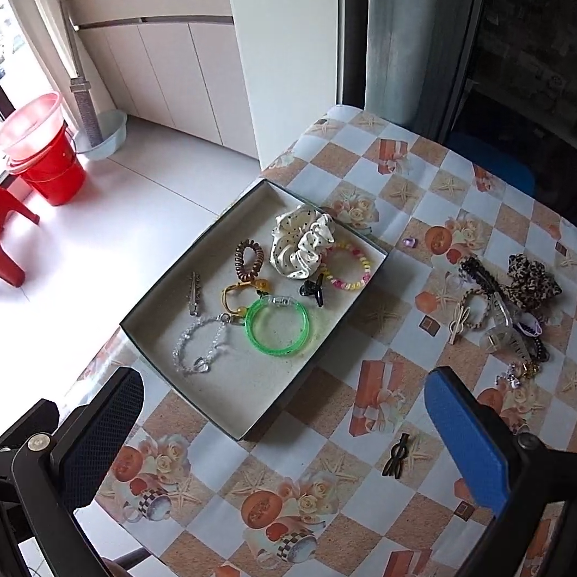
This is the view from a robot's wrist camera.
The vertical direction in the picture that takes the leopard-print scrunchie at 531,279 to the shallow grey rectangular cardboard tray at 237,414 is down.
To place the leopard-print scrunchie at 531,279 at the shallow grey rectangular cardboard tray at 237,414, the robot would have to move it horizontally to the left in the image.
The move from the shallow grey rectangular cardboard tray at 237,414 to the slim silver hair clip at 195,293 in camera left/right, up/down and forward/back is 6 cm left, 14 cm up and 6 cm forward.
